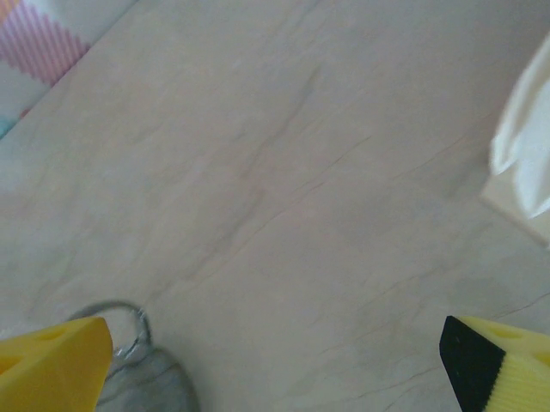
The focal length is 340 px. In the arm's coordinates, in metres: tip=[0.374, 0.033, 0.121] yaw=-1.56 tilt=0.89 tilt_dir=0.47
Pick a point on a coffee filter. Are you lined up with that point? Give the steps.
Coffee filter: at (522, 150)
Spot straight below the gripper: (372, 323)
Offset right in the image ≈ 0.077 m
Offset up in the image ≈ 0.068 m
Image right, in the arm's axes = (cos(yaw), sin(yaw)) = (cos(-1.56), sin(-1.56)) = (0.011, -1.000)
Image up, in the arm's axes = (-sin(yaw), cos(yaw)) = (1.000, 0.011)
Move = offset right * image right + offset up * image up = 0.077 * (0.011, -1.000) + 0.068 * (1.000, 0.011) = (0.069, -0.076) m
Target = tip + move = (0.374, 0.033) + (0.069, -0.076) = (0.443, -0.043) m
Length of the move = sqrt(0.069^2 + (-0.076)^2) = 0.103 m
Lined up (within 0.02 m)? 0.103 >= 0.02, so no
